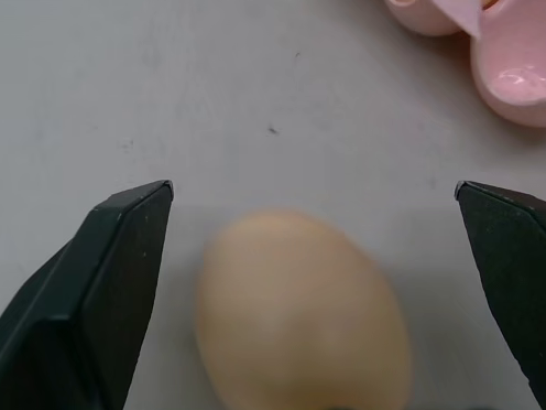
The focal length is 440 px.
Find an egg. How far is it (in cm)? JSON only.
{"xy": [302, 316], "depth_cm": 8.2}
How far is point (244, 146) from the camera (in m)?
0.126
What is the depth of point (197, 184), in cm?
11.8
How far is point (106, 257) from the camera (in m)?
0.066
